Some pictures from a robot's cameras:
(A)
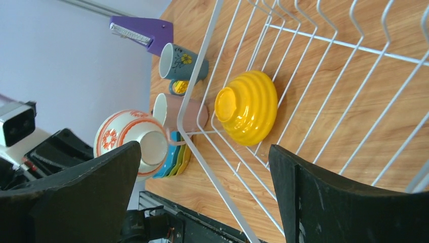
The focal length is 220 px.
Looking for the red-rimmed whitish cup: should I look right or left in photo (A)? left
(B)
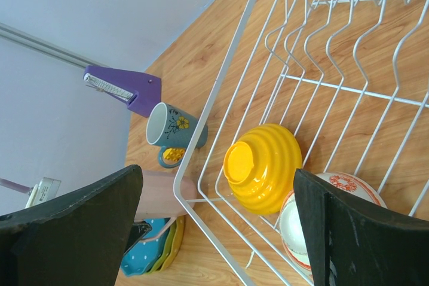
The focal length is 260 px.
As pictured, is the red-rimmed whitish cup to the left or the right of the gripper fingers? right
